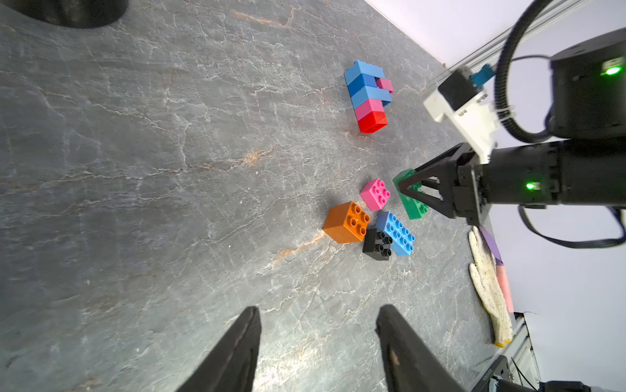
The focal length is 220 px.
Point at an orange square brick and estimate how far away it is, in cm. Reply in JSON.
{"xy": [349, 219], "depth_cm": 24.3}
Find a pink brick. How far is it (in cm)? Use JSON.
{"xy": [375, 193], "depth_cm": 30.6}
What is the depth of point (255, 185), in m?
0.228
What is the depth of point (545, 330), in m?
0.583
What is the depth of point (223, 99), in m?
0.227
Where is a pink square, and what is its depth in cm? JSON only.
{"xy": [383, 83], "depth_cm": 36.5}
